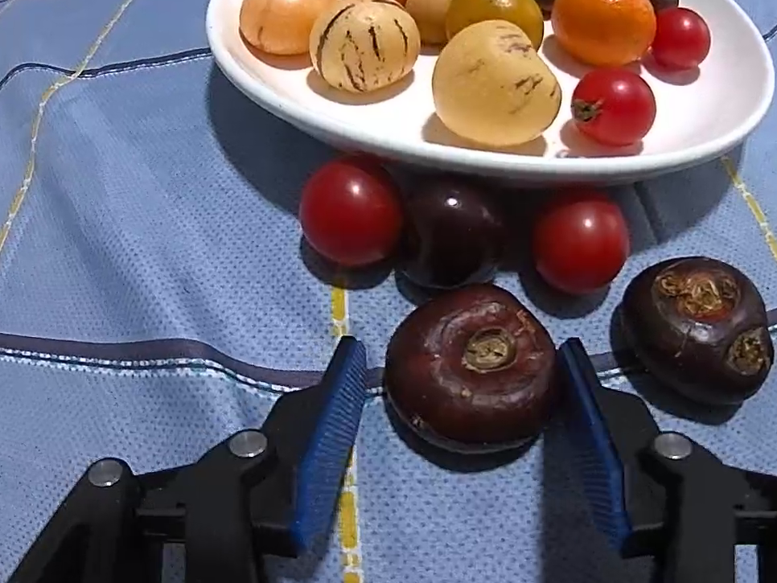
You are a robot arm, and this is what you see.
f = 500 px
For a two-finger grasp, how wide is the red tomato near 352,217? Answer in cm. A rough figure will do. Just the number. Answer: 3
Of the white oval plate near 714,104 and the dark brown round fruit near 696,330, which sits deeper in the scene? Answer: white oval plate
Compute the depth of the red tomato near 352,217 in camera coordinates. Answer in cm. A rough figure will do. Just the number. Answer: 13
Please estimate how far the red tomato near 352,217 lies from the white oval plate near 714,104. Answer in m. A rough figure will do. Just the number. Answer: 0.15
